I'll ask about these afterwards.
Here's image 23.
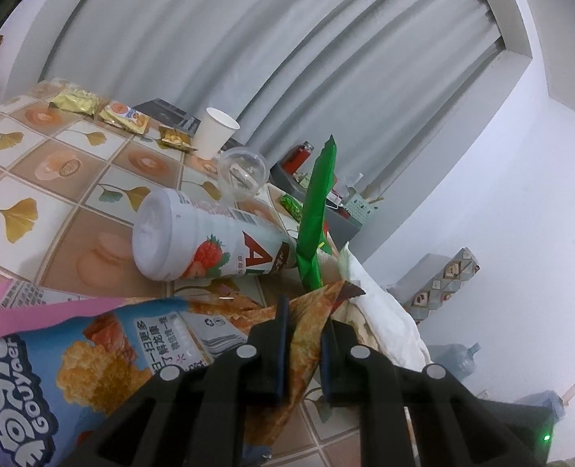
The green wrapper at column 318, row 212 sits 8.8 inches from the camera.
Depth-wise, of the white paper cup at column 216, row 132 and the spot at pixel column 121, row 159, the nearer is the spot at pixel column 121, row 159.
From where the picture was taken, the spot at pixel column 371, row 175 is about 62.5 inches away.
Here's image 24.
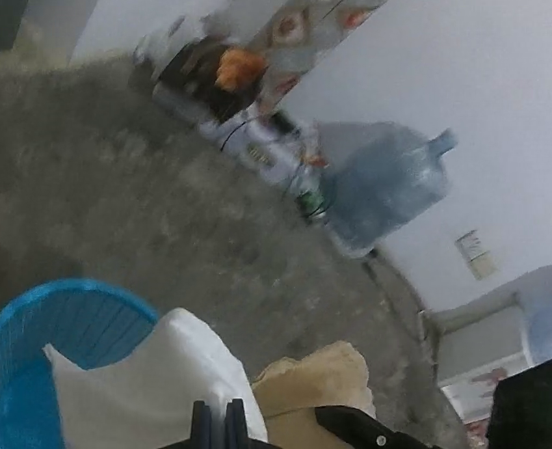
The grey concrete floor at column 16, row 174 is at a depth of 25.5 inches.
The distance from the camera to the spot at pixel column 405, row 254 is 54.9 inches.
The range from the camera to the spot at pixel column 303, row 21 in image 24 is 39.8 inches.
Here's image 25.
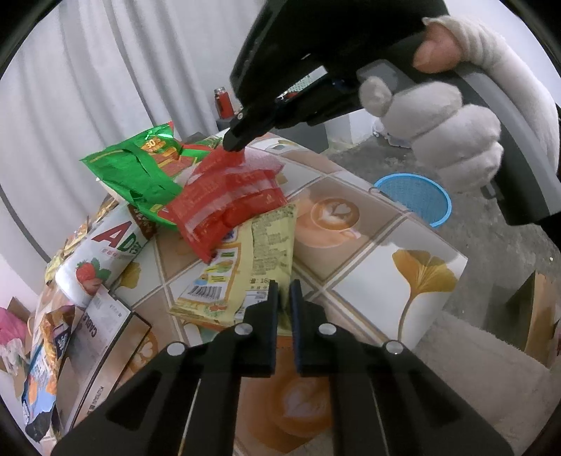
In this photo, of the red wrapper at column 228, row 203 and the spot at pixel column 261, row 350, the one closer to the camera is the spot at pixel column 261, row 350.
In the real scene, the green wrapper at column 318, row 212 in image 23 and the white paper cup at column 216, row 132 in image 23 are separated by 10.9 inches, point to point.
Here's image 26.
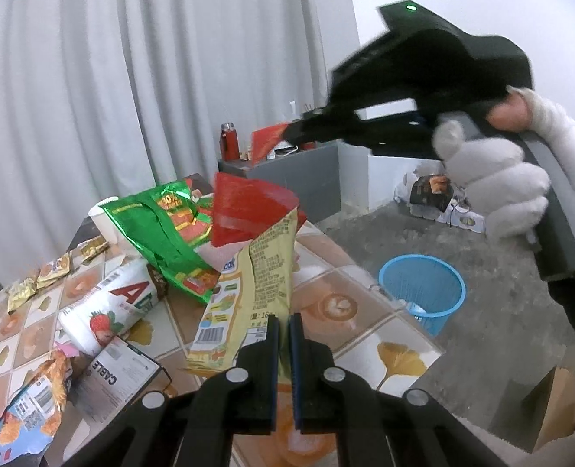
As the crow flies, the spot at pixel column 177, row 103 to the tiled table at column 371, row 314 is 45.8 inches.
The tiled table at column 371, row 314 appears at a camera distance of 9.9 inches.
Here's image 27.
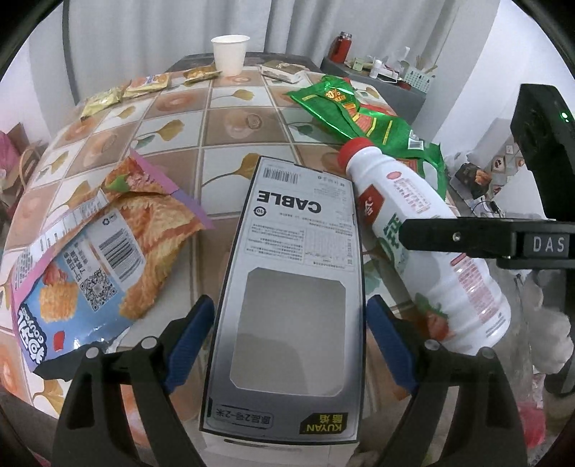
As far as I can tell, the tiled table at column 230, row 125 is 9.7 inches from the camera.
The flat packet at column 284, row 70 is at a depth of 13.2 inches.
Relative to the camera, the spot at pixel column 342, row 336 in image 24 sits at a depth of 40.3 inches.
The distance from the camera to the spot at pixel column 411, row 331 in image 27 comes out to 3.0 inches.
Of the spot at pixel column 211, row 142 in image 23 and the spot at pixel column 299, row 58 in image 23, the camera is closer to the spot at pixel column 211, row 142 in image 23.
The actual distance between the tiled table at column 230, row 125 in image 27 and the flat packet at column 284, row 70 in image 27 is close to 8.7 inches.
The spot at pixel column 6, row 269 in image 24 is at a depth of 21.4 inches.
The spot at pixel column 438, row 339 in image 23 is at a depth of 54.1 inches.
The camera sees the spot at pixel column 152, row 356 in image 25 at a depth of 5.0 inches.
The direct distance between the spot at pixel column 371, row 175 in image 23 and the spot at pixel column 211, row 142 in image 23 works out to 55.2 inches.
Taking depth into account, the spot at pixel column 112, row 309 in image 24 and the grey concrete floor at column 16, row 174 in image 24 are 16.6 inches apart.
